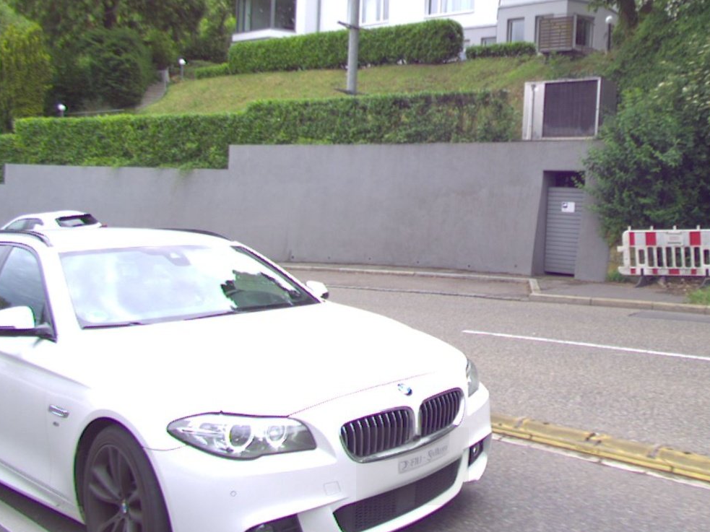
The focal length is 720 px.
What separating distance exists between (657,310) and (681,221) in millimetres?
3539

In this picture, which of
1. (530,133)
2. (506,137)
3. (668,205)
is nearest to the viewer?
(668,205)

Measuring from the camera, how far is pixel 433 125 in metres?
17.9

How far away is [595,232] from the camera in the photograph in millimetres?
13872

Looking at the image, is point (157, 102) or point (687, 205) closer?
point (687, 205)

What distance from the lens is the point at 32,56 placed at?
34.1 metres

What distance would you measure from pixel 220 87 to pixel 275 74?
2466 millimetres

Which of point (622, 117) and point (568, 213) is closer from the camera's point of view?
point (622, 117)

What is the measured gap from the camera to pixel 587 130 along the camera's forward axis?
583 inches

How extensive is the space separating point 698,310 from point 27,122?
2514cm

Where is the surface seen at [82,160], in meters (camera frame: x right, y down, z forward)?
(-9.16, -3.57, 26.57)

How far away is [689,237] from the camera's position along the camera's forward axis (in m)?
12.1

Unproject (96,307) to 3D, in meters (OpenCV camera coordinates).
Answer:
(-1.91, 0.29, 5.91)

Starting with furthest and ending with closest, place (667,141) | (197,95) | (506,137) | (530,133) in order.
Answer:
(197,95), (530,133), (506,137), (667,141)

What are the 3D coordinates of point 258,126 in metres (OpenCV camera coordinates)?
(-2.77, -4.03, 21.89)

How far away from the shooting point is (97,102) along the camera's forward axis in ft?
134

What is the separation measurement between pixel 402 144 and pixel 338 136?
2511 mm

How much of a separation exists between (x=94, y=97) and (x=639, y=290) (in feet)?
122

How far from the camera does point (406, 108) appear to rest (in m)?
19.0

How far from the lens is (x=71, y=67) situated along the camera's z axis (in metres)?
41.7

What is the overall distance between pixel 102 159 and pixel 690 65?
19333mm

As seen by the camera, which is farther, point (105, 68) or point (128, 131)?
point (105, 68)

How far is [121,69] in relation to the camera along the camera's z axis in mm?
34715
